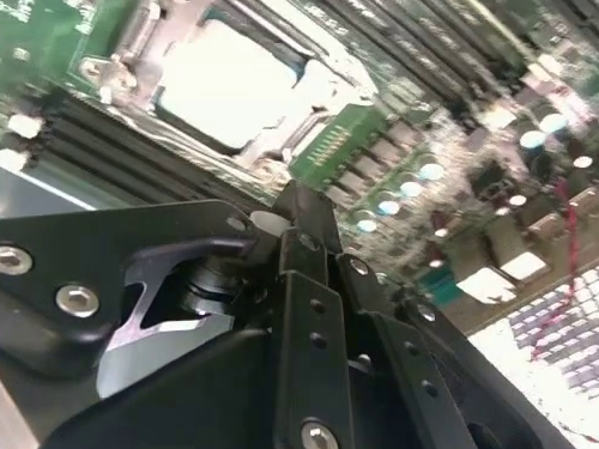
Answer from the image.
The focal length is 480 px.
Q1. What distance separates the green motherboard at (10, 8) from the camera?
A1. about 16.9 centimetres

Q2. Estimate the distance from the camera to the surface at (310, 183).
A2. about 22.5 centimetres

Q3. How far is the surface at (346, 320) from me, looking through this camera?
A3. about 11.0 centimetres

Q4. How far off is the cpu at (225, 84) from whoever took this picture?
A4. about 18.2 centimetres

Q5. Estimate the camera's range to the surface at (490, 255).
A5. about 23.1 centimetres

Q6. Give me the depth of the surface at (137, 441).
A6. about 5.9 centimetres

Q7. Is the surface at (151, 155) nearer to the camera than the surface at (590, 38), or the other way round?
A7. the surface at (590, 38)

